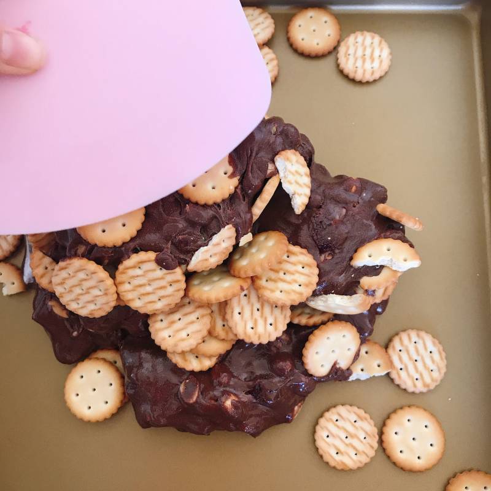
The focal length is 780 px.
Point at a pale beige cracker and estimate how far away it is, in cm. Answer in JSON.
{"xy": [386, 255], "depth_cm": 53.2}
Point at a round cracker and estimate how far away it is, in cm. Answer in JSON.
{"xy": [149, 283], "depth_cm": 49.5}
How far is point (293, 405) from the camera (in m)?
0.569
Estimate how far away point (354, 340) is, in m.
0.565
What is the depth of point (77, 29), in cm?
40.8
